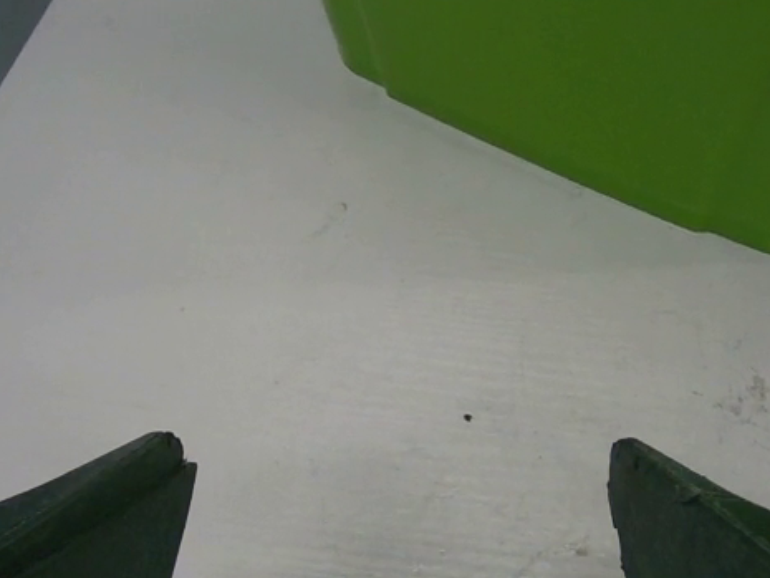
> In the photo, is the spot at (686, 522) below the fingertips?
yes
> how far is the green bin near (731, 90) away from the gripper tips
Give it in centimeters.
14.1 cm
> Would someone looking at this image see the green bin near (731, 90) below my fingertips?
no
